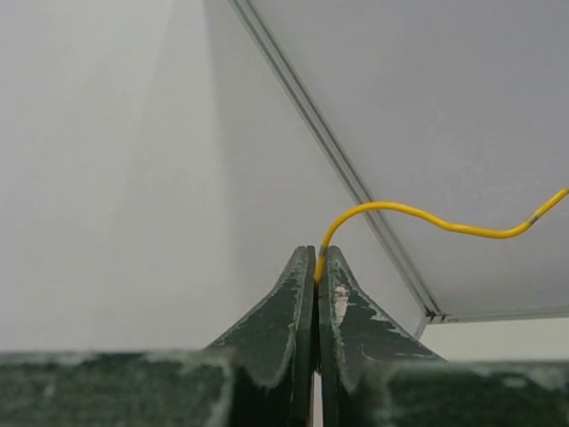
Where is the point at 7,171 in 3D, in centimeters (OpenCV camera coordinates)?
(-34.8, -5.4, 68.7)

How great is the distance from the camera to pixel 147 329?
76.8 cm

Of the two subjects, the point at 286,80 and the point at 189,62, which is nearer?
the point at 189,62

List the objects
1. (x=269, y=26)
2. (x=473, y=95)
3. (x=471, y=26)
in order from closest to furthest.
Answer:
(x=471, y=26) < (x=473, y=95) < (x=269, y=26)

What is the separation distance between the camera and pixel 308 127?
1.056 m

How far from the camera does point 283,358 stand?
75 millimetres

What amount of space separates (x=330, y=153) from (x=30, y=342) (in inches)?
25.05

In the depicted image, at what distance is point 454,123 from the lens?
2.942 feet

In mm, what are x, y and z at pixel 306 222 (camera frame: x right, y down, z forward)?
(43, 16, 1004)

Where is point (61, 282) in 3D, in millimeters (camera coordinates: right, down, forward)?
(-287, 88, 705)

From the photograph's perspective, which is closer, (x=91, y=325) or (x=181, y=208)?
(x=91, y=325)

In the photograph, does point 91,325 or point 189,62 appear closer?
point 91,325

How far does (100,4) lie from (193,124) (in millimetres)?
228

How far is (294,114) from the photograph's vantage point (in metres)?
1.036

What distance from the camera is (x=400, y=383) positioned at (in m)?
0.032

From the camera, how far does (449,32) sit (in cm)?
81.0

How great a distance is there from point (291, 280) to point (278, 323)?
23 millimetres

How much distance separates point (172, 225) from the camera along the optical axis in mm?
824

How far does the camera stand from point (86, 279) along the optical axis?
72.6 cm

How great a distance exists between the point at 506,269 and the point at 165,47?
0.758 meters

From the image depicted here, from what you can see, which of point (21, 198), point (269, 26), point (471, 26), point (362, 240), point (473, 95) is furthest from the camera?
point (362, 240)

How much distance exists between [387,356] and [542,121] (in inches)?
33.48

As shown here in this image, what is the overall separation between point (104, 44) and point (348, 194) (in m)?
0.546
